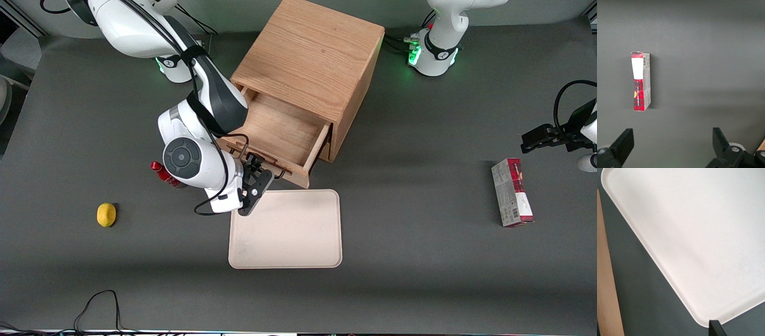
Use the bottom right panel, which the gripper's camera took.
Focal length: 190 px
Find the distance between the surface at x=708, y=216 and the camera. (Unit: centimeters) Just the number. 36.2
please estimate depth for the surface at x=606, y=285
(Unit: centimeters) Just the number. 21.1
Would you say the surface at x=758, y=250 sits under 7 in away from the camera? no
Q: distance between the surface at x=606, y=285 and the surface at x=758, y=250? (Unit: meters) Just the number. 0.268
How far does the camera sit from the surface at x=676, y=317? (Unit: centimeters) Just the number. 39.1
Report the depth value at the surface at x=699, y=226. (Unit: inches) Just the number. 14.4
